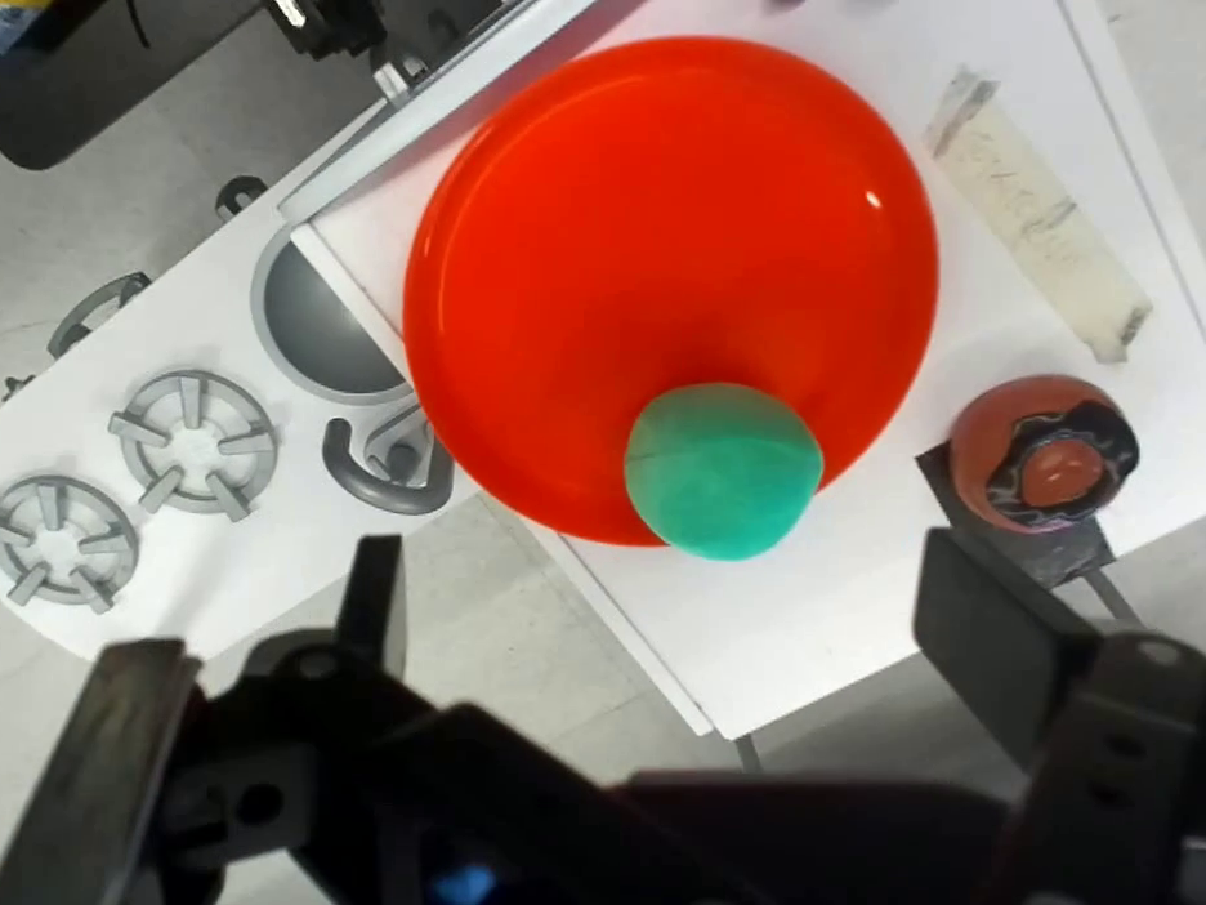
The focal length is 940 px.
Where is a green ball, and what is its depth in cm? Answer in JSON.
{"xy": [722, 466], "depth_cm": 31.5}
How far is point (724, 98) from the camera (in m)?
0.305
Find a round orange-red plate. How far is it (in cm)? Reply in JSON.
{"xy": [677, 236], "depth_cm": 32.9}
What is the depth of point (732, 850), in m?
0.081
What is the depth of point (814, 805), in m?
0.093
